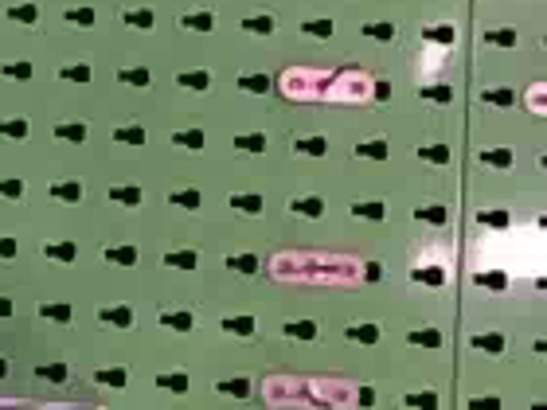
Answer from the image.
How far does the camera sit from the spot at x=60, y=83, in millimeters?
699 millimeters
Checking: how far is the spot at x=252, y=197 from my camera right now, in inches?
28.5 inches
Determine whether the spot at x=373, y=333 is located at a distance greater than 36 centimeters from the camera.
yes
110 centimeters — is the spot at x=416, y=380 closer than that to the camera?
yes
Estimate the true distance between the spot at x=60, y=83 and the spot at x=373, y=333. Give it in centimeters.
33.7 centimeters
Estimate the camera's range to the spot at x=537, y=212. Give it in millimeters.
706 millimeters
